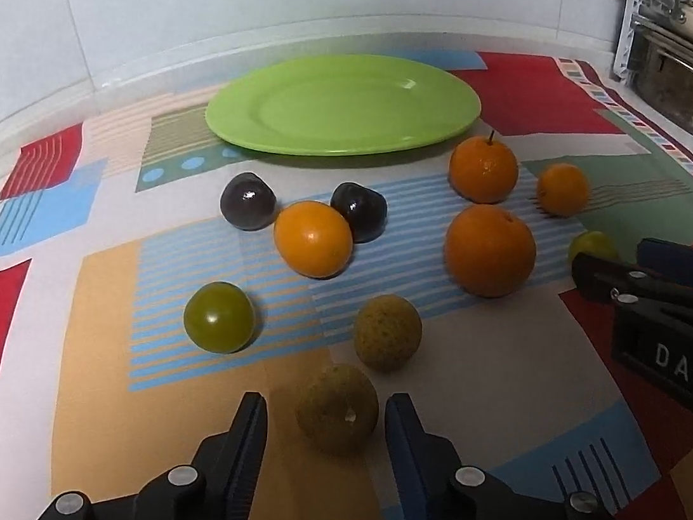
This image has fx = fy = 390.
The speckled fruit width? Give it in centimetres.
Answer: 2.6 cm
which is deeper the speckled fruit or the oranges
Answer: The oranges
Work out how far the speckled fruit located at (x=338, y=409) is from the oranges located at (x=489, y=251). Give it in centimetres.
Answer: 8.5 cm
